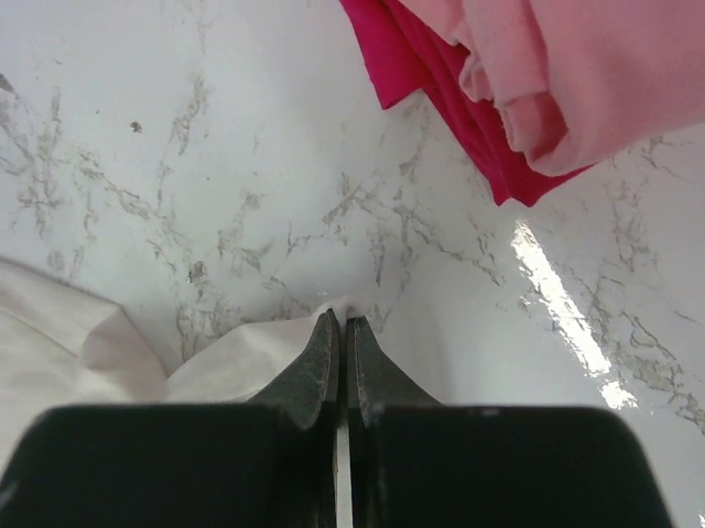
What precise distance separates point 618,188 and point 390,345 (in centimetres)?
11.6

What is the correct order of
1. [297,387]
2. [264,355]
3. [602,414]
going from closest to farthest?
[602,414]
[297,387]
[264,355]

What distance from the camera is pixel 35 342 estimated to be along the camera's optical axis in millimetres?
261

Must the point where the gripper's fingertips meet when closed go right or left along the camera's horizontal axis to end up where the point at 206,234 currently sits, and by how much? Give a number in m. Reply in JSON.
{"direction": "left", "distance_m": 0.072}

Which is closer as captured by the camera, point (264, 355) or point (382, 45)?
point (382, 45)

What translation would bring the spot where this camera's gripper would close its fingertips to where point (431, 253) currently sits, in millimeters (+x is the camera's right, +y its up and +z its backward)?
(38, 26, -44)

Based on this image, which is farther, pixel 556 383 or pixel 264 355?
pixel 264 355

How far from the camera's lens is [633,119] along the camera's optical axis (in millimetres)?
96

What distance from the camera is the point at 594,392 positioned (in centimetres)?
18.2

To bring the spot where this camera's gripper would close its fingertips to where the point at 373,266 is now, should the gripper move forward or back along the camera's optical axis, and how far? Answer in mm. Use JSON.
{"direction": "forward", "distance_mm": 52}

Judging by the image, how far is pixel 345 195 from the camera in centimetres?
20.0

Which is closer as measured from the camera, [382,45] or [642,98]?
[642,98]

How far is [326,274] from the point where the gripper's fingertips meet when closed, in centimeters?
6.1

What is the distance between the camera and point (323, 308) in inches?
8.13

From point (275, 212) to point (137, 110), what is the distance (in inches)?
3.75

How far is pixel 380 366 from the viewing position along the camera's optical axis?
9.8cm

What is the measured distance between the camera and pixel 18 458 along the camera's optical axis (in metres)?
0.03

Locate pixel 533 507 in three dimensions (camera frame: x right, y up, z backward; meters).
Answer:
(0.013, -0.017, -0.029)

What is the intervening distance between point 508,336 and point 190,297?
0.16m

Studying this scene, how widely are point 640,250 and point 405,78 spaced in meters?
0.12

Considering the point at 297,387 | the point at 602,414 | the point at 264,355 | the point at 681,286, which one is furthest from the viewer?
the point at 264,355

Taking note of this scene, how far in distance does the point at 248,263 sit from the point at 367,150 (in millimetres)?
82

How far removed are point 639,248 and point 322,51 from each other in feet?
0.52

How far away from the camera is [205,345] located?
23.1cm

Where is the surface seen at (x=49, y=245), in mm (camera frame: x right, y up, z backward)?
(-178, 11, -251)

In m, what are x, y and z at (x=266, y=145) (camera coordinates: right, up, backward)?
(-0.041, 0.058, -0.208)

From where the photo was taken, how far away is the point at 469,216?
7.34 inches
